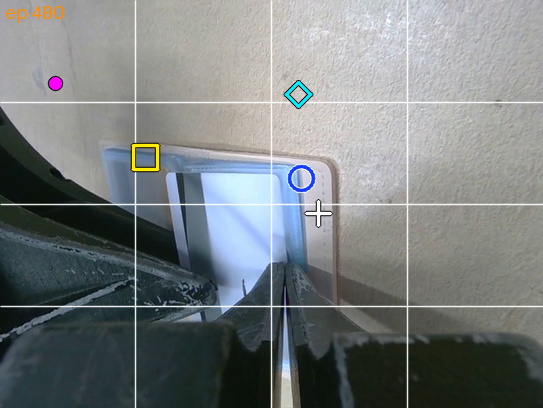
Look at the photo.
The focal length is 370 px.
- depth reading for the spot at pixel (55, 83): 243 millimetres
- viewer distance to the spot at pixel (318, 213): 138 millimetres
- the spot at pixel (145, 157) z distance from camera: 200 millimetres
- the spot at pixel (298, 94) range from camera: 128 millimetres
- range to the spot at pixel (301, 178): 138 millimetres
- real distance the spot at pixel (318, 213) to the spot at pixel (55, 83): 204 millimetres
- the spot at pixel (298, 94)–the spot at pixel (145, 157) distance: 106 millimetres
